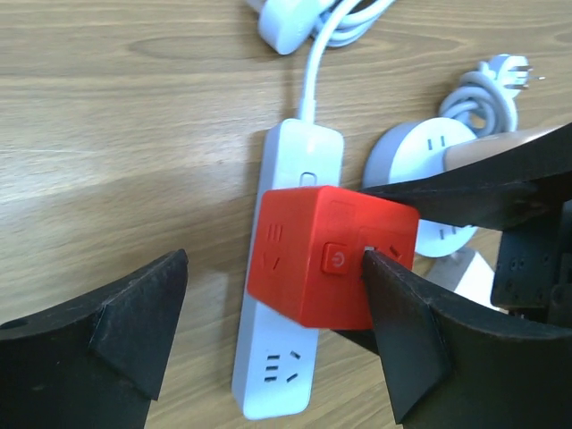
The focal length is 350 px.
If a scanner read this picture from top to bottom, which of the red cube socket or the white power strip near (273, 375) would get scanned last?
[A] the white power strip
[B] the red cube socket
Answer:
[A]
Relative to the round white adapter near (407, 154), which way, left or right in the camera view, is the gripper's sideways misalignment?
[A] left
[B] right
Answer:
[A]
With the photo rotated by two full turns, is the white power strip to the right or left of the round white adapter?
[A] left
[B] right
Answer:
[A]
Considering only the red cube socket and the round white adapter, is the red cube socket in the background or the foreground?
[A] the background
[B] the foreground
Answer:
[B]
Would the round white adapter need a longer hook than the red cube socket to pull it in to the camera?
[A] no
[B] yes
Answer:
[B]
